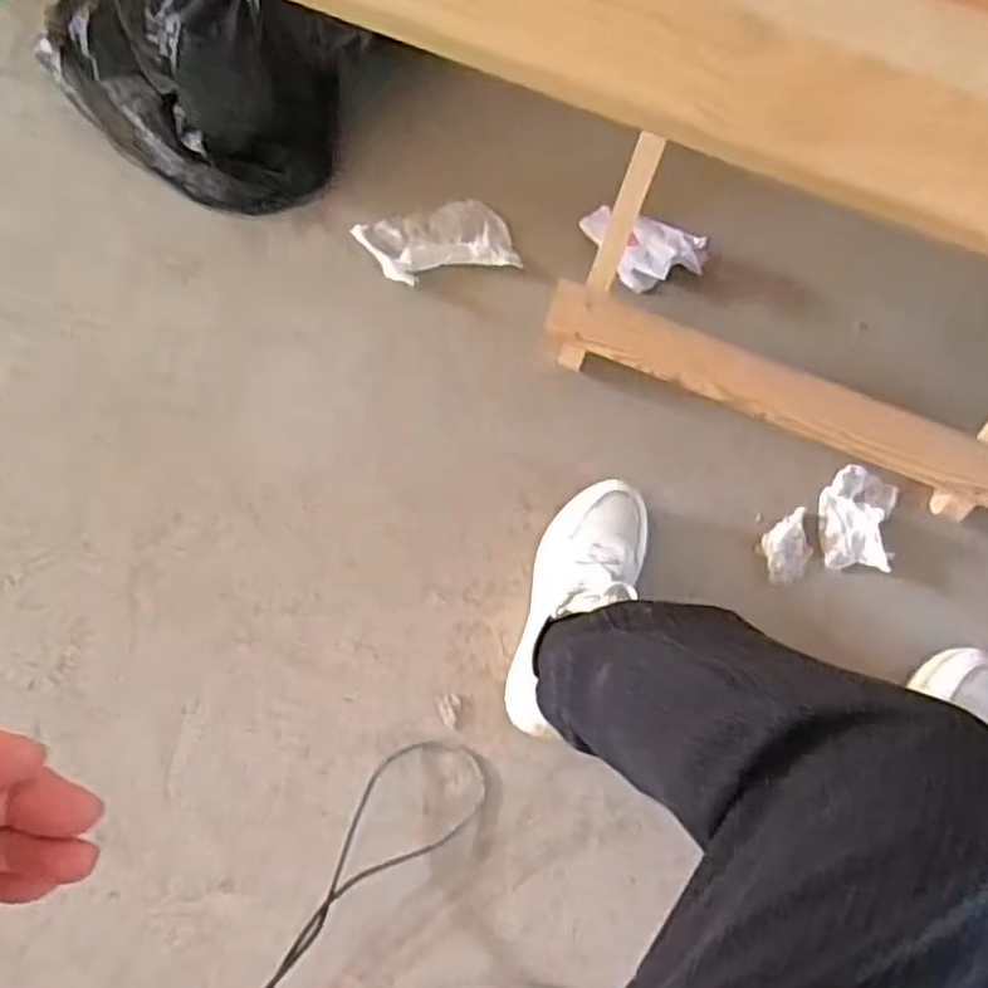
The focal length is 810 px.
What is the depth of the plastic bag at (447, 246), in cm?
91.0
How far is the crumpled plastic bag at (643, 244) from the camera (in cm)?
90.0
